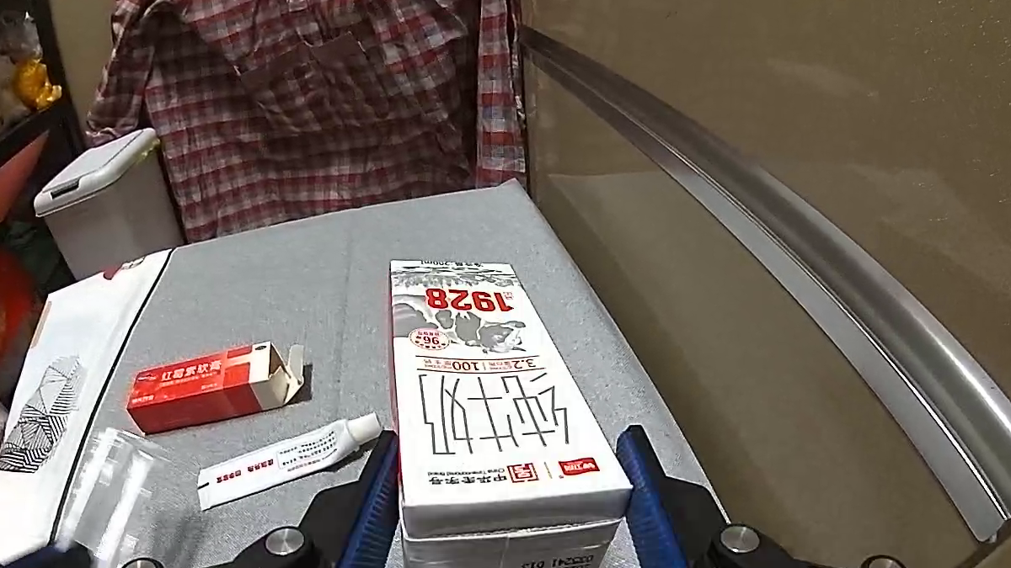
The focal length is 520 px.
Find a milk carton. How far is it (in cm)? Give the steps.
Position in the image: (494, 406)
Edge pixels: (394, 431), (596, 418)
Apparent size = sqrt((596 - 394)^2 + (431 - 418)^2) = 202 px
Physical size: about 4.7 cm
Depth = focal length * physical size / apparent size = 520 * 4.7 / 202 = 12.1 cm
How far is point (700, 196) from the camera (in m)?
0.24
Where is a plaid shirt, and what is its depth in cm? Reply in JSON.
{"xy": [326, 45], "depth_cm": 66.1}
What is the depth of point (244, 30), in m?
0.69
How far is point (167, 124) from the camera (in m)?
0.74
